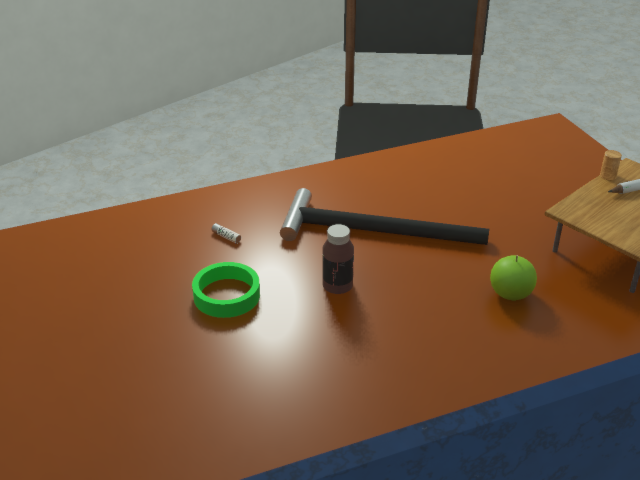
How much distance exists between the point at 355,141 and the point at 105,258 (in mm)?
1351

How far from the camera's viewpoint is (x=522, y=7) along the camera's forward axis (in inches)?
181.53

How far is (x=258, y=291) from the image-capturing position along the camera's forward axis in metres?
1.199

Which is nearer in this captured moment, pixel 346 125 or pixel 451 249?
pixel 451 249

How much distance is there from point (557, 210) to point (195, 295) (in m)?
0.534

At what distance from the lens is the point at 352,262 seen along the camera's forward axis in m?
1.202

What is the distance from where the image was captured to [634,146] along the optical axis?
3420 millimetres

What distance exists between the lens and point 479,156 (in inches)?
60.06

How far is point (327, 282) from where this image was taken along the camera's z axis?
1215 mm

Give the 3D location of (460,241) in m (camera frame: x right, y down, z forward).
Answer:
(0.214, 0.002, 1.313)

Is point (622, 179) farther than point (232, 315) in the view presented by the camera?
Yes

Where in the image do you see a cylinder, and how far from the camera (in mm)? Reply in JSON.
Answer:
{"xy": [610, 165], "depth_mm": 1305}

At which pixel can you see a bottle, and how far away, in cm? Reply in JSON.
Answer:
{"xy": [338, 260], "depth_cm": 118.5}

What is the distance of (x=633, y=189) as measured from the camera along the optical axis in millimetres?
1286

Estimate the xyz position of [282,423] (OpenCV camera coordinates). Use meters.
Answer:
(-0.045, 0.218, 1.026)

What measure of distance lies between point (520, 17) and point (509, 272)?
3.621 metres

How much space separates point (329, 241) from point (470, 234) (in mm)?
244

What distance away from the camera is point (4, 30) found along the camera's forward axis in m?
3.073

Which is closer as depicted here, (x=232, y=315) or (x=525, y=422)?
(x=525, y=422)
